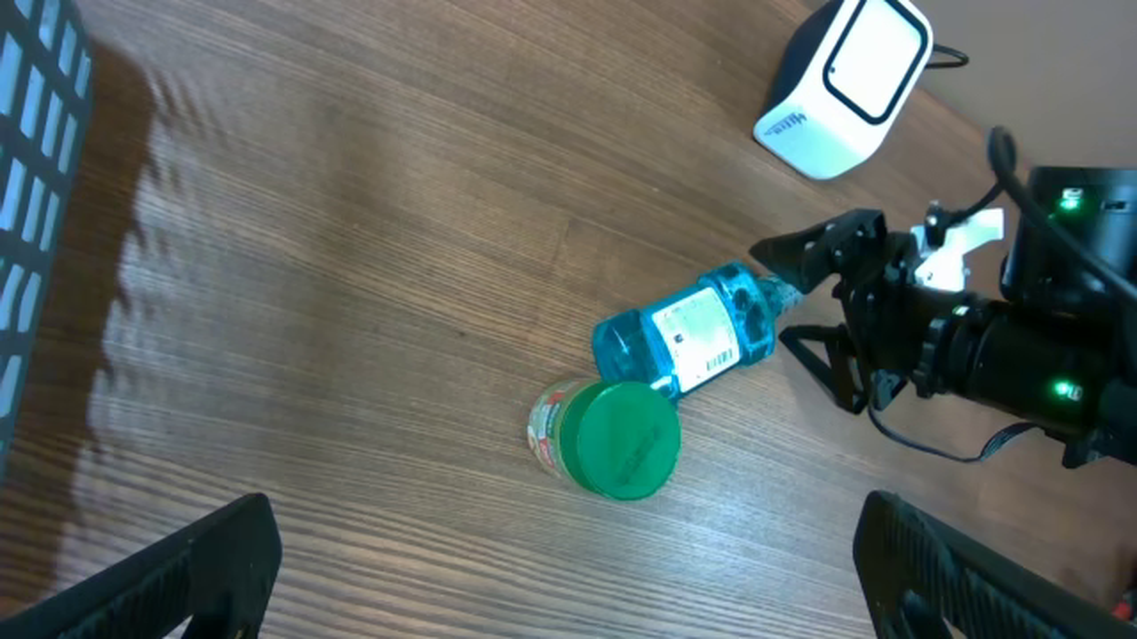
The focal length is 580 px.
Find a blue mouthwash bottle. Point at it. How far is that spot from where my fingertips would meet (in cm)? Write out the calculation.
Where the fingertips would meet: at (564, 524), depth ≈ 9.5 cm
Blue mouthwash bottle: at (672, 343), depth ≈ 38.9 cm
Ahead = object depth − fingertip depth = 38.9 − 9.5 = 29.4 cm
Right of the fingertips ≈ 7.0 cm
Down from the fingertips ≈ -1.8 cm
Distance = √(ahead² + right² + down²) = √(29.4² + 7.0² + (-1.8)²) = 30.3 cm
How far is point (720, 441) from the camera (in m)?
0.44
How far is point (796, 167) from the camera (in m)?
0.49
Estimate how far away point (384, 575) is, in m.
0.34
